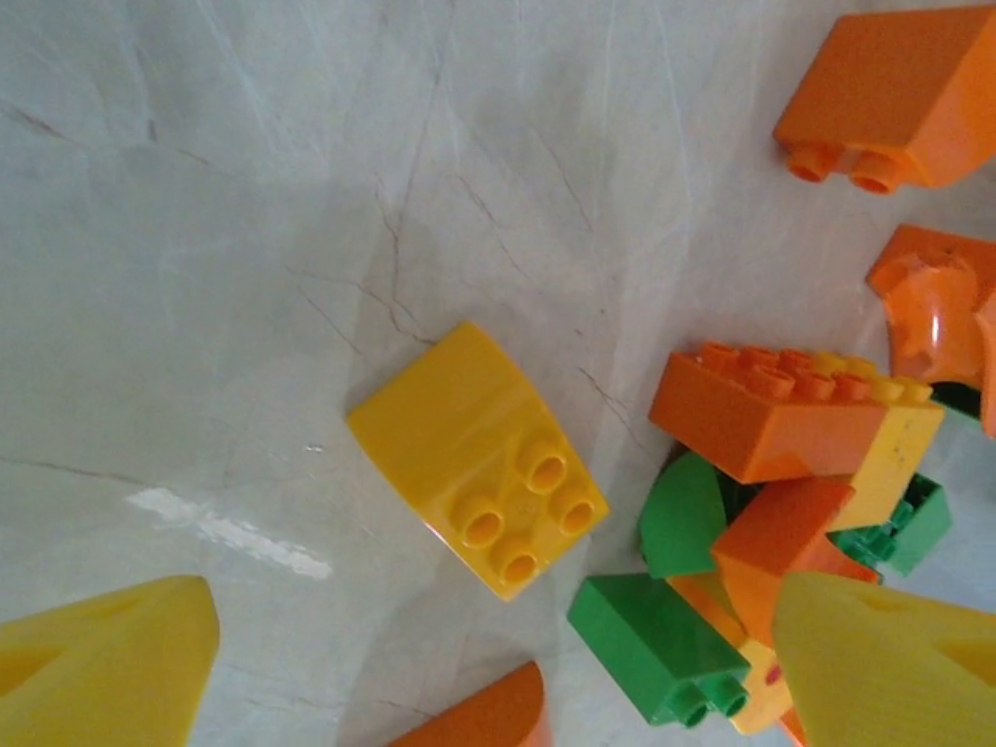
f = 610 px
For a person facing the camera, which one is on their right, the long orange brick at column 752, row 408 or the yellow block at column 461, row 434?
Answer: The yellow block.
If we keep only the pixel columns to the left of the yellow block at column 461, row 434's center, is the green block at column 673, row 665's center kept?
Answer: No.
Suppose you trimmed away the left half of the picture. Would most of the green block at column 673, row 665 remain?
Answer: Yes.
